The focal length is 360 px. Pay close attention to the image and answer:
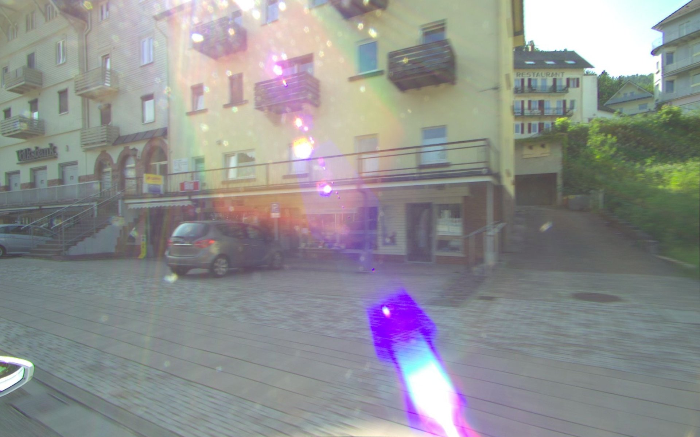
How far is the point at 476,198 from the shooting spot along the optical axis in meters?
12.6

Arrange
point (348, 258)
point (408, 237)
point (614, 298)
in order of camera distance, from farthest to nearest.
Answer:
point (348, 258) > point (408, 237) > point (614, 298)

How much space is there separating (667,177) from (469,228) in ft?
66.1

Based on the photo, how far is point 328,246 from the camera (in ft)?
50.2

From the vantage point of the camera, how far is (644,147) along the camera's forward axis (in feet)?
96.2

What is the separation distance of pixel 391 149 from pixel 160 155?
1658cm

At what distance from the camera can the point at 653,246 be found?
10.5m

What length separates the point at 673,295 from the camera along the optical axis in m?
6.40

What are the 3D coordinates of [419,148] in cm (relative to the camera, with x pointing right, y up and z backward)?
(261, 280, -1353)

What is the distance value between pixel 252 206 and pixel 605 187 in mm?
22063

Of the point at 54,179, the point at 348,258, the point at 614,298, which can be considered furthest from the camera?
the point at 54,179

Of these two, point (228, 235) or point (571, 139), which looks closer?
point (228, 235)

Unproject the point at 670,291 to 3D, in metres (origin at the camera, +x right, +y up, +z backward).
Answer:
(6.04, -1.20, -6.76)

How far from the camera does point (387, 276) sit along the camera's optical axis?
10.8m

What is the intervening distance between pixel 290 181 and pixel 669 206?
13879 mm

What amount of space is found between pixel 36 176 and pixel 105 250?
1678cm

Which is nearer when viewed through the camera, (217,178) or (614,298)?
(614,298)

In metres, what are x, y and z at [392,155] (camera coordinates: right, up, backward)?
(1.65, 2.64, -14.06)

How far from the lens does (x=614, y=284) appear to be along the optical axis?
7441 mm

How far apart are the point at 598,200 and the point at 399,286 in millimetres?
17945

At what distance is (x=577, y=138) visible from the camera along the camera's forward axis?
103ft

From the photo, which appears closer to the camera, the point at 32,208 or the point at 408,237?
the point at 408,237

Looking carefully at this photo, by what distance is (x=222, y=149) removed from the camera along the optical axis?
18139mm
